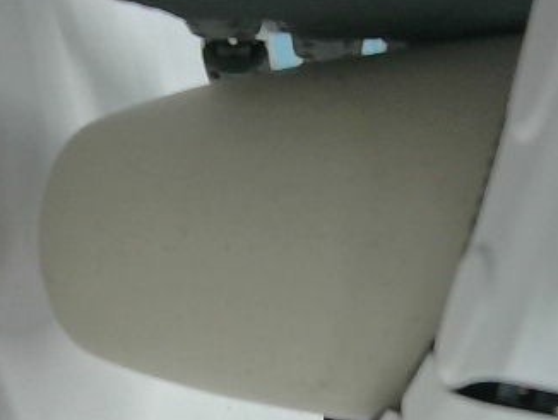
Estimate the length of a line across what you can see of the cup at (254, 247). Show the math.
Actual size ≈ 5.3 cm
Endpoints: (224, 393), (292, 71)
Size in pixels = √((292 − 224)² + (393 − 71)²) = 329 px
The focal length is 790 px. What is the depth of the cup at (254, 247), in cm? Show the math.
Distance = focal length × actual size / size in pixels = 790 × 5.3 / 329 = 12.7 cm
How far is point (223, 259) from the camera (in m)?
0.12
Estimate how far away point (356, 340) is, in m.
0.11
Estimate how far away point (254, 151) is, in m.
0.12
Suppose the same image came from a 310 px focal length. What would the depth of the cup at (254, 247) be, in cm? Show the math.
Distance = focal length × actual size / size in pixels = 310 × 5.3 / 329 = 5.0 cm
